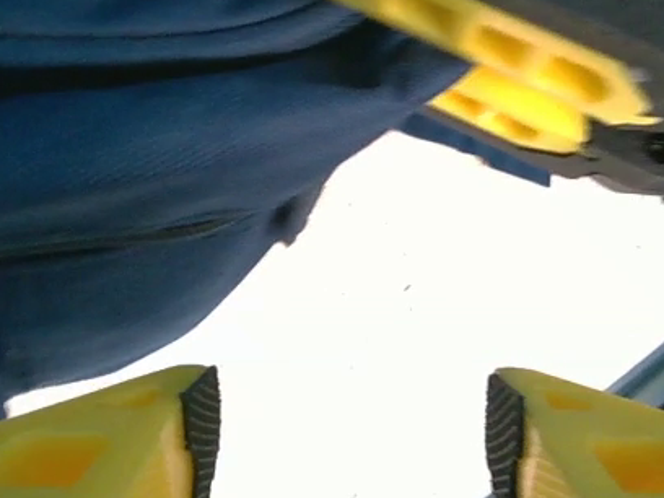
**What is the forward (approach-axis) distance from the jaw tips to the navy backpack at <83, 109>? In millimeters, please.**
27 millimeters

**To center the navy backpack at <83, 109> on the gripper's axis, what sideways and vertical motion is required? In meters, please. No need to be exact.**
0.04 meters to the left; 0.04 meters up

